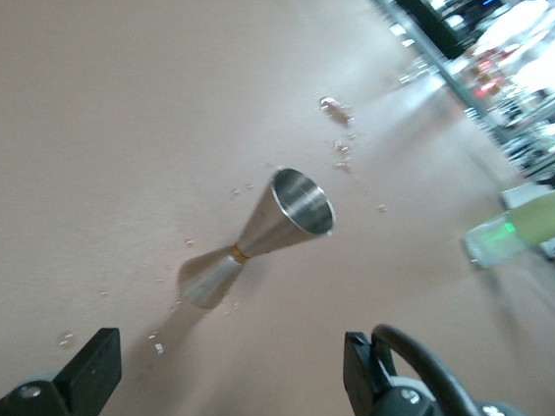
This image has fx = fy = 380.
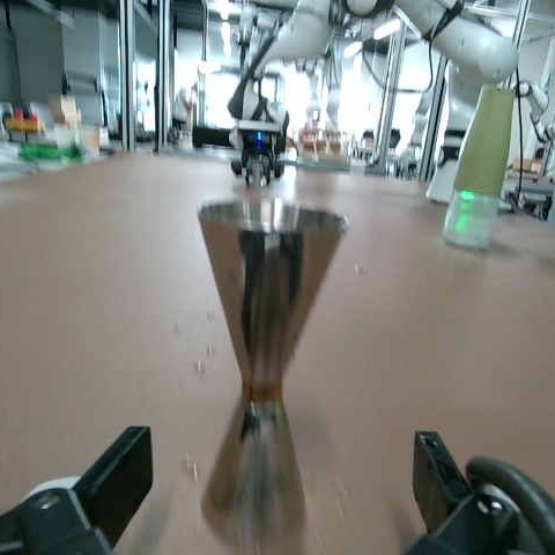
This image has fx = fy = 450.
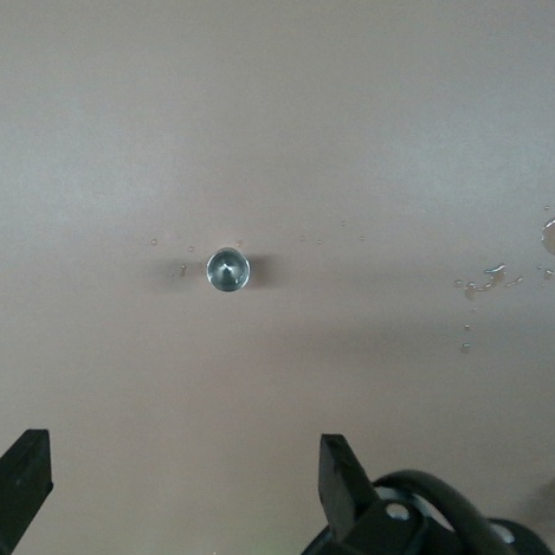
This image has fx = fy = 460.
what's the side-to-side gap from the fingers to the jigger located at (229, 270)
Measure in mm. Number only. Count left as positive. -26
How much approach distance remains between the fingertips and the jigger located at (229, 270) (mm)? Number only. 360
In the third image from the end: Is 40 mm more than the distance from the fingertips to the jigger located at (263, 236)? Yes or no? No.
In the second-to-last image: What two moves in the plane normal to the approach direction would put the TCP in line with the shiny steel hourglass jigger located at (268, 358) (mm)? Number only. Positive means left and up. (+3, +39)
